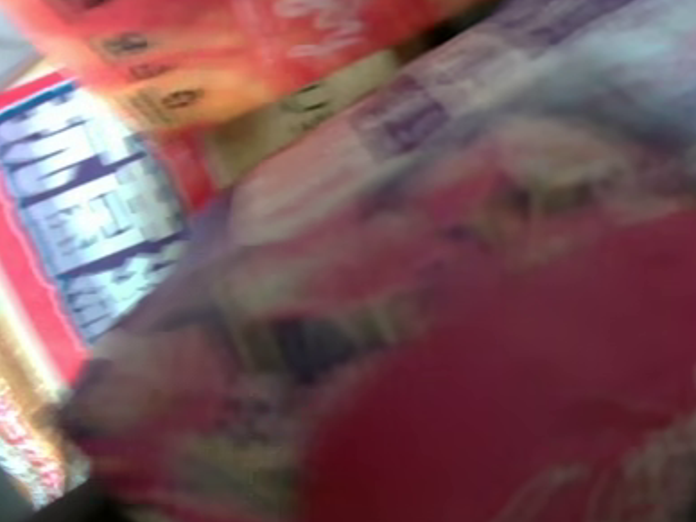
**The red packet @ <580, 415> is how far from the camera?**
5.8 cm.

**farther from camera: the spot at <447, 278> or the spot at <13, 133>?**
The spot at <13, 133>.

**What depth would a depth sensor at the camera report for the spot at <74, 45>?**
7.3 cm.

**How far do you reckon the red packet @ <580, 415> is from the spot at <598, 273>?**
1.5 cm.

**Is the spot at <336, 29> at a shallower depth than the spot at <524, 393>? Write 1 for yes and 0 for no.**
0

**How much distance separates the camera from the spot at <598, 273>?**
5.5 cm.

